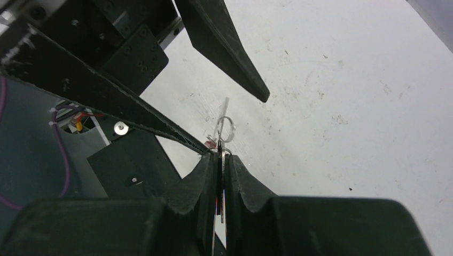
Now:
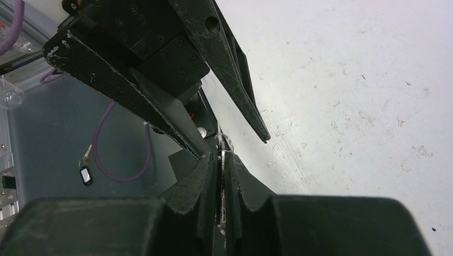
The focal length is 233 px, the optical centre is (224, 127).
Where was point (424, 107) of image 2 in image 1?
[340, 79]
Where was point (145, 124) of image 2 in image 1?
[52, 124]
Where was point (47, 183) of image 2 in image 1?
out of view
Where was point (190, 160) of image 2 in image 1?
[116, 162]
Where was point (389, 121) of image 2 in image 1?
[311, 94]
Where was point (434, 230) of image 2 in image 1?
[350, 189]
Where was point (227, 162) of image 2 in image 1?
on the gripper
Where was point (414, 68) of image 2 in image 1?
[329, 41]
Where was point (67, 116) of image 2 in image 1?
out of view
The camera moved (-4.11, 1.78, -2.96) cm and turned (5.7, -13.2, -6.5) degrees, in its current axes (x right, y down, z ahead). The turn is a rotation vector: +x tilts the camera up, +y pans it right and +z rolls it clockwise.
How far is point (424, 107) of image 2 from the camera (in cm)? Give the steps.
Match in image 1: (340, 79)
Lens distortion: small
Without the rotation = (340, 79) rotated by (-5.7, 13.2, 6.5) degrees = (419, 116)
Shift in y = 116 - 107 = 9 px, too small to triangulate
Depth by eye ≈ 48.9 cm
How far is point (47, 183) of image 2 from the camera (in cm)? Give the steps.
Match in image 1: out of view, so can't triangulate
Depth by eye ≈ 54.6 cm
